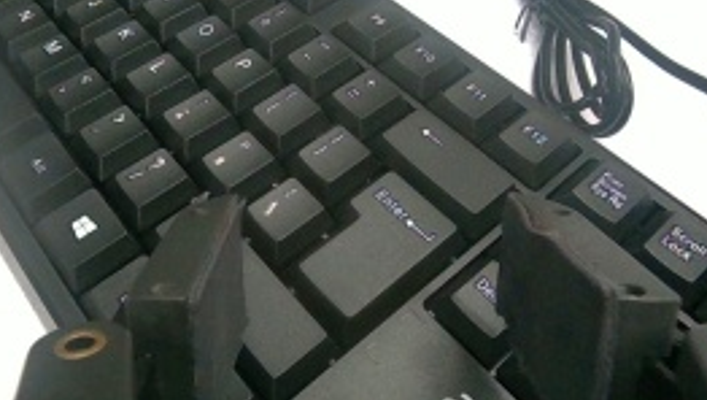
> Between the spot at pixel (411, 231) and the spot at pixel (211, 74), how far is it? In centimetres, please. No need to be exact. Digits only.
7
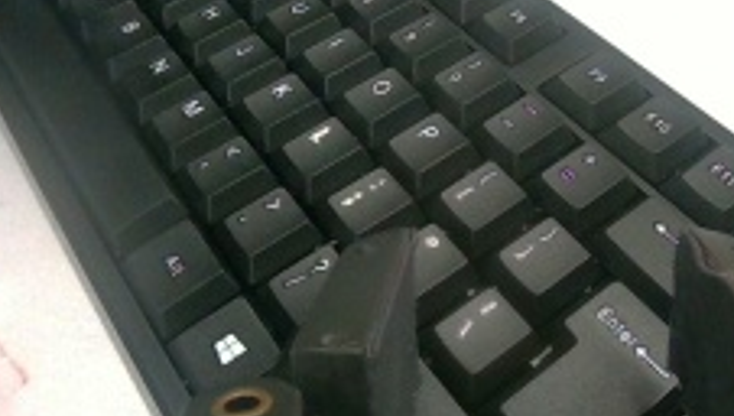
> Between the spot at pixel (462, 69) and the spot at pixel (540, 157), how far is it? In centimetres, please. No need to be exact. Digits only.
3
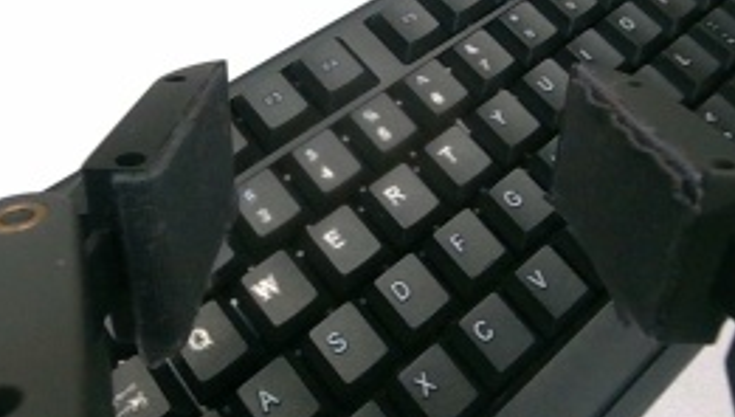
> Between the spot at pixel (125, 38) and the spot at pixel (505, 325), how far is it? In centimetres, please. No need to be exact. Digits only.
14
